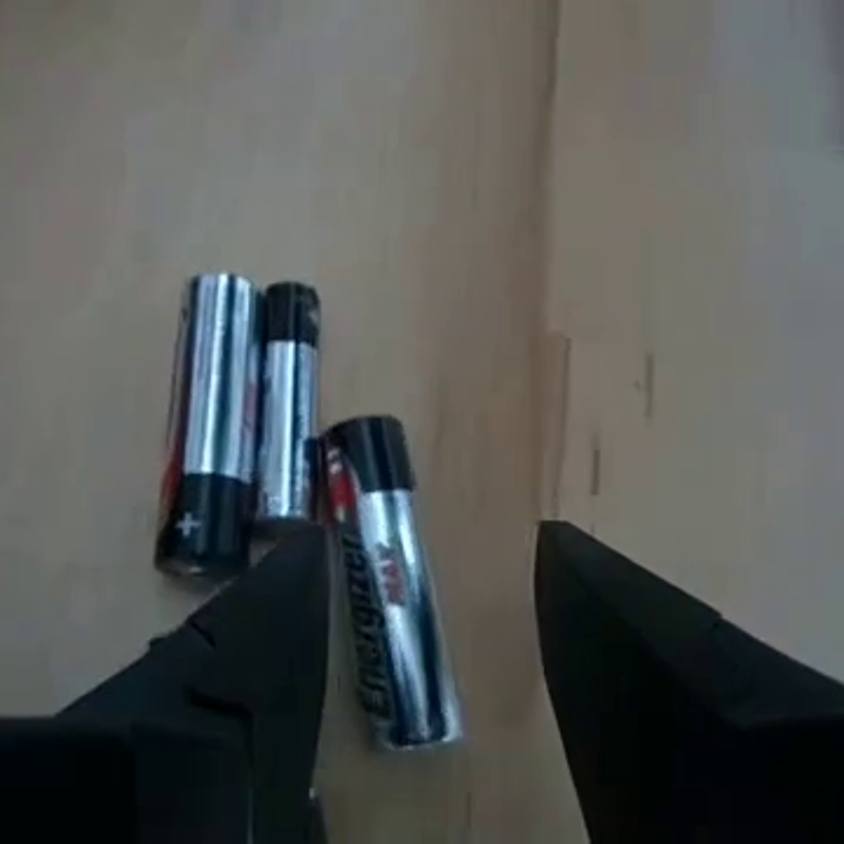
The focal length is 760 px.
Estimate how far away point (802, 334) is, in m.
0.15
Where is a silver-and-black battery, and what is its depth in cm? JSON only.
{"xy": [383, 577], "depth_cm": 11.1}
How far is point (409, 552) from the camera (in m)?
0.11
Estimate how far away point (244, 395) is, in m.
0.12
